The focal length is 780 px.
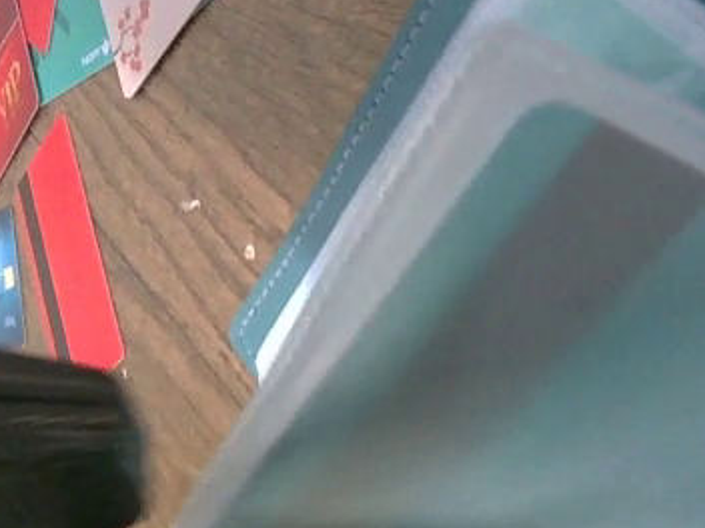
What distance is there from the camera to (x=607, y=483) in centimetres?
9.0

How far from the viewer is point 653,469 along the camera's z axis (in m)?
0.09

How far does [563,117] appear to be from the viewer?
66 mm

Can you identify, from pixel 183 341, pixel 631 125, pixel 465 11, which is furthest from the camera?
pixel 183 341

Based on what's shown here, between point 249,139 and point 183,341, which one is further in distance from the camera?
point 183,341

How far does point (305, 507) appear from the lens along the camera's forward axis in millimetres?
92

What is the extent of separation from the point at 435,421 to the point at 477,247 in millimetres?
22

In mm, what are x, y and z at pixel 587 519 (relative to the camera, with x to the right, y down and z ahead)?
(27, 30, 94)

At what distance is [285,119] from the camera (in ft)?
0.54

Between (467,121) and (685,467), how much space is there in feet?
0.16

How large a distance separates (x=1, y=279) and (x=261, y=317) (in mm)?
182

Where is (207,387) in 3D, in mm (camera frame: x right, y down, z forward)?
(-36, 31, 191)

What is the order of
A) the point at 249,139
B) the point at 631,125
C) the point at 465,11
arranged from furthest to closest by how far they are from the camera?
the point at 249,139, the point at 465,11, the point at 631,125

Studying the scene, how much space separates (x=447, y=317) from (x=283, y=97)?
100 mm

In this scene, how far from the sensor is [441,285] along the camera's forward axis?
0.07 metres

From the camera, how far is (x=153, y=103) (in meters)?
0.20

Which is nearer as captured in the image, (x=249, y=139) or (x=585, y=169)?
(x=585, y=169)

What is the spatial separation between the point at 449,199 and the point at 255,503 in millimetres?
45

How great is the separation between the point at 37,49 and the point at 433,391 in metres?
0.23

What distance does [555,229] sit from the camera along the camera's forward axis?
72mm

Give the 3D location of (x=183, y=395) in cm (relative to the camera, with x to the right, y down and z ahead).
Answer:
(-4.4, 3.4, 19.9)

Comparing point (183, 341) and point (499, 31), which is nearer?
point (499, 31)

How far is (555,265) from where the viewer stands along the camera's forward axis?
74 mm
